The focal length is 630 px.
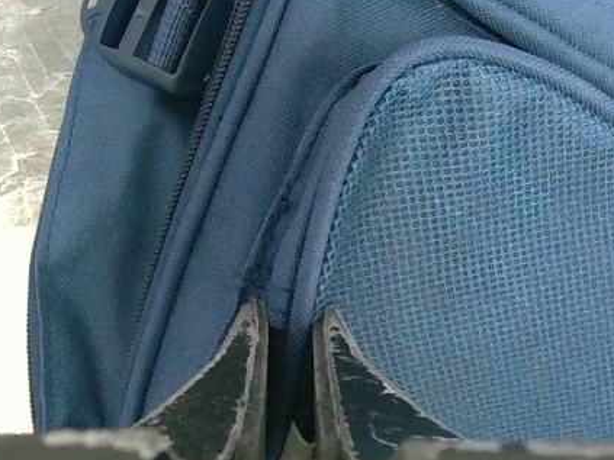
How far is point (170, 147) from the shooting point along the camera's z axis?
0.186 m

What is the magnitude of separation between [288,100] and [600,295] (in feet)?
0.306

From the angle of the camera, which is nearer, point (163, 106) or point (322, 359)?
point (322, 359)

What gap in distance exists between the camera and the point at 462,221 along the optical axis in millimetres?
144

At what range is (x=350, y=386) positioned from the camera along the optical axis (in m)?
0.095

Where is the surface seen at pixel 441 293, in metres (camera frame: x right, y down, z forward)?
(0.032, 0.015, 0.147)

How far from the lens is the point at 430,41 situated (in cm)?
13.3

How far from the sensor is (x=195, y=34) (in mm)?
170

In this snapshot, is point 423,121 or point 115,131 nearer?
point 423,121

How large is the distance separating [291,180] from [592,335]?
0.292 ft

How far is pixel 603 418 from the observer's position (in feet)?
0.555

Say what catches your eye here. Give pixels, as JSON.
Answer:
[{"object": "mesh pocket", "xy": [578, 256]}]

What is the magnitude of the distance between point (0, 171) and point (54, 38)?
0.174 ft

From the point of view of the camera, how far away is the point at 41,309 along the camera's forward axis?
176mm

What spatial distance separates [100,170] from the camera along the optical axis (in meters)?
0.180

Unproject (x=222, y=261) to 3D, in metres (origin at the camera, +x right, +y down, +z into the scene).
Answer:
(-0.020, 0.008, 0.151)

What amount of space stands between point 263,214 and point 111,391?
3.12 inches

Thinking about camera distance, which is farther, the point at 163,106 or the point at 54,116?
the point at 54,116
